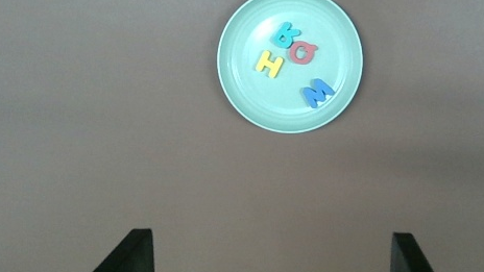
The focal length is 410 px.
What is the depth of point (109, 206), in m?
0.62
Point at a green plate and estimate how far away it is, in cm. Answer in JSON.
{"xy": [240, 87], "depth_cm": 57.5}
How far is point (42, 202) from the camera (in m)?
0.62
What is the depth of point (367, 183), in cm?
61.2
